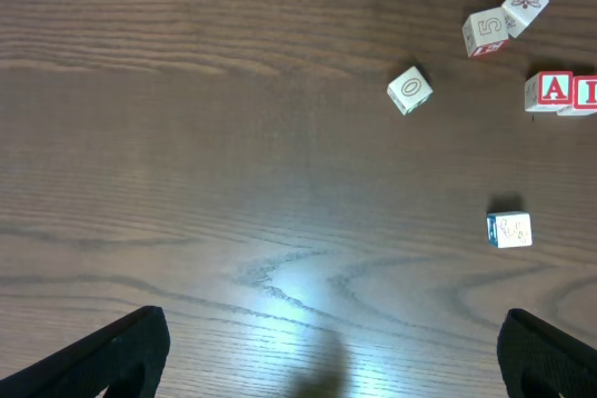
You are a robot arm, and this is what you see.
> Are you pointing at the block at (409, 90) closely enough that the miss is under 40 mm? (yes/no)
No.
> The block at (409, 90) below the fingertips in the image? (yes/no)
No.
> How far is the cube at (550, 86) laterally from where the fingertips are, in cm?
Right 19.9 cm.
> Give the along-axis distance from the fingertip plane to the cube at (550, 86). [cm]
26.4 cm.
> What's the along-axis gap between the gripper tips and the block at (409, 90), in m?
0.276 m.
